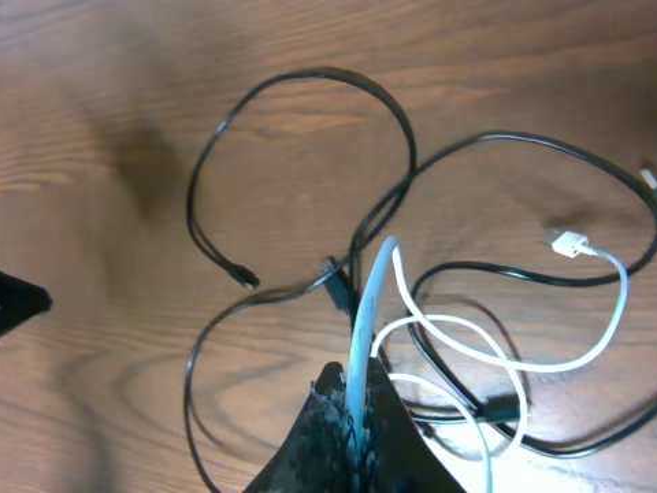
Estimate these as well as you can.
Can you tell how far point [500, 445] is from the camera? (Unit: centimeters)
Point [500, 445] sits about 27.7 centimeters away.
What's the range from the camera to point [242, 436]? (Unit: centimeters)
Somewhere near 36.6 centimeters.
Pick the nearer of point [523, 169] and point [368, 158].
Looks like point [523, 169].
